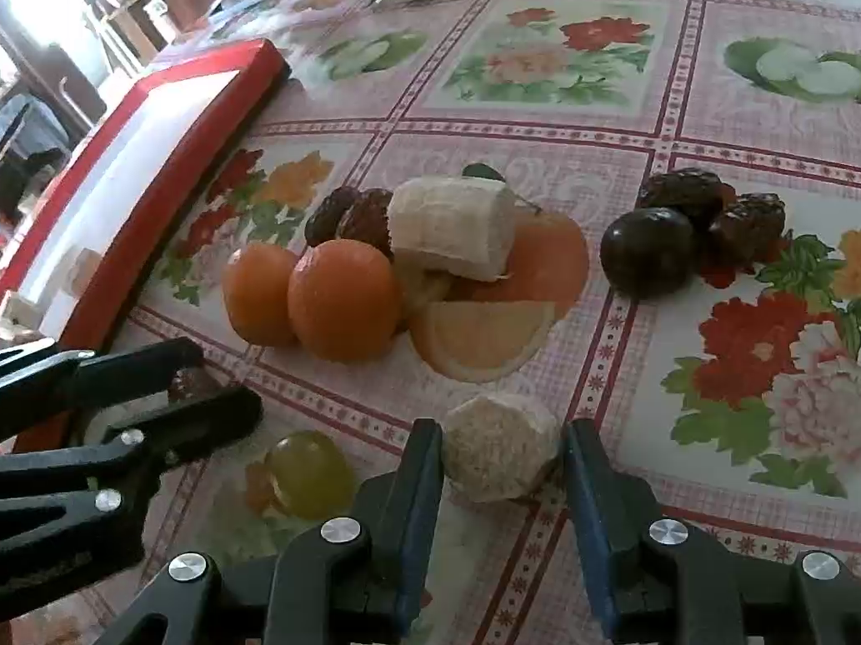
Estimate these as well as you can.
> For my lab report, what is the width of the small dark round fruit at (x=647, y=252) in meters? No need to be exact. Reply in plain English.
Looks like 0.03 meters.
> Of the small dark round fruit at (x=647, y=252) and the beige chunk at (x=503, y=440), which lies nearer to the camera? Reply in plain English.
The beige chunk is closer to the camera.
